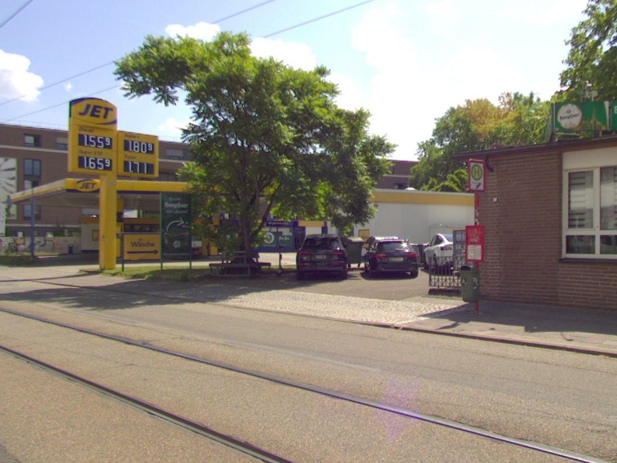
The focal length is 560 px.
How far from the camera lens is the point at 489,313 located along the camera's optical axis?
424 inches

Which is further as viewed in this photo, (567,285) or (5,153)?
(5,153)

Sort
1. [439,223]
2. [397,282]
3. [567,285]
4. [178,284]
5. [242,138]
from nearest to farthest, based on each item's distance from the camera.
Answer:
[567,285] → [397,282] → [178,284] → [242,138] → [439,223]

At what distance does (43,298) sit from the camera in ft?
51.9

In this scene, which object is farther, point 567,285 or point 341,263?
point 341,263

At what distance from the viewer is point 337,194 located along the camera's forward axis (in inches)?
1028

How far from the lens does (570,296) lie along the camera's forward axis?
11165 mm

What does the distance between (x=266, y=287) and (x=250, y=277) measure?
3.72 meters

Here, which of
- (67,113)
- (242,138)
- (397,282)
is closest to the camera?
(397,282)

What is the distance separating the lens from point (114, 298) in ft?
51.8

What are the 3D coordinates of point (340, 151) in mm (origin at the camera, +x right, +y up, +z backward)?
(1257, 2948, -21401)

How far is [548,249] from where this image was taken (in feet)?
38.0

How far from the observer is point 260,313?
477 inches

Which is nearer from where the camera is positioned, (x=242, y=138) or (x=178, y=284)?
(x=178, y=284)

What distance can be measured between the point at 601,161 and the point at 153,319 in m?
9.48

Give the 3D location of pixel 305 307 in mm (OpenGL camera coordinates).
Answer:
(-47, -1725, -13216)

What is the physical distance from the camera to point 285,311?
12525mm

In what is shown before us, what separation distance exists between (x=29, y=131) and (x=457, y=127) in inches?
2366

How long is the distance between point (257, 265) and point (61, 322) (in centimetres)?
1090

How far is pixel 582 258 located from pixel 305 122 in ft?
39.3

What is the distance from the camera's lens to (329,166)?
21.0 m

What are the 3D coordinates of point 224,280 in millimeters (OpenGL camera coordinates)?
(-2955, -1738, -20879)

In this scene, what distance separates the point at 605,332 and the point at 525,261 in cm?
378
